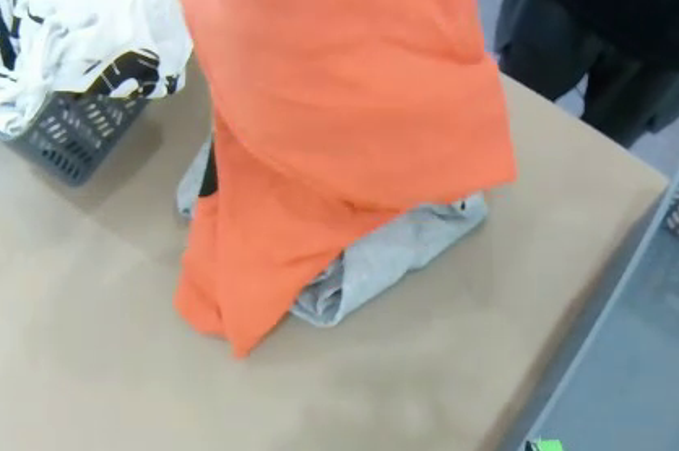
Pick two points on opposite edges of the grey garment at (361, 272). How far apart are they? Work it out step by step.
Real size ≈ 18.3 cm
Edge pixels: (296, 315), (481, 195)
Size in the image = sqrt((481 - 296)^2 + (315 - 195)^2) = 221 px
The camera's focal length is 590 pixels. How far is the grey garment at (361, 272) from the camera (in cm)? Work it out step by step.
Distance from the camera = focal length * real size / size in the image = 590 * 18.3 / 221 = 48.9 cm
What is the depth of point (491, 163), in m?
0.324
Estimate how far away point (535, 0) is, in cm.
71.8
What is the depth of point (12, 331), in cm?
49.2
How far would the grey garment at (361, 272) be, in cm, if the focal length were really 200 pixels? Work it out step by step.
Distance from the camera = focal length * real size / size in the image = 200 * 18.3 / 221 = 16.6 cm
